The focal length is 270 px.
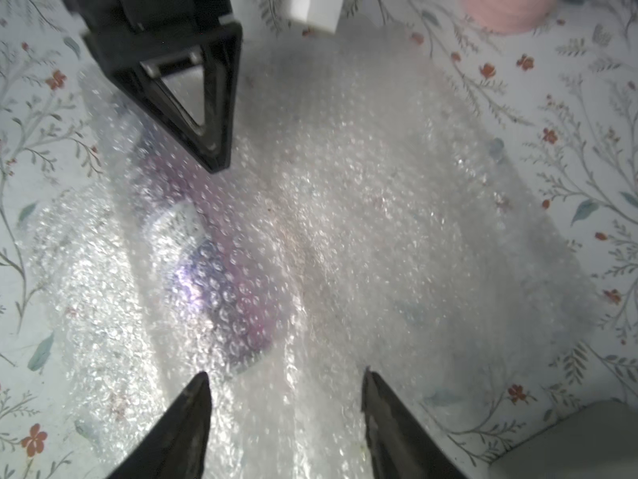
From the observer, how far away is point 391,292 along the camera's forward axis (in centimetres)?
23.0

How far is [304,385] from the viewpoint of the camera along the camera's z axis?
20.8cm

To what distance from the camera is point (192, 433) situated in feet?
0.252

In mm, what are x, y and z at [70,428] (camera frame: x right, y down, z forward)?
(-183, 131, 181)

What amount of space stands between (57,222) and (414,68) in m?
0.351

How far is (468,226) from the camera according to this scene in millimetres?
248

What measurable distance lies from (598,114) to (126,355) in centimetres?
46.6

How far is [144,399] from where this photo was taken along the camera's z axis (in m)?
0.191

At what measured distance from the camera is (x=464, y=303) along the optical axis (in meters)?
0.236

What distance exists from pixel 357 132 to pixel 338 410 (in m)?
0.218

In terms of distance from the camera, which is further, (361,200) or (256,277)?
(361,200)

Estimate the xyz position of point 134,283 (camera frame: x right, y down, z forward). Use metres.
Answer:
(-0.150, 0.033, 0.204)

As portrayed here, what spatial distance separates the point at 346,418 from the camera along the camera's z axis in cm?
20.8

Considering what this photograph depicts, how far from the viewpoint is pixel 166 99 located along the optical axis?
0.127 meters

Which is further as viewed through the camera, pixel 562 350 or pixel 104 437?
pixel 562 350

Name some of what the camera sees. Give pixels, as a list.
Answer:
- purple bottle (217, 282)

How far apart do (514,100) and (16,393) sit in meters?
0.485

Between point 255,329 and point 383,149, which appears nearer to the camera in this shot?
point 255,329
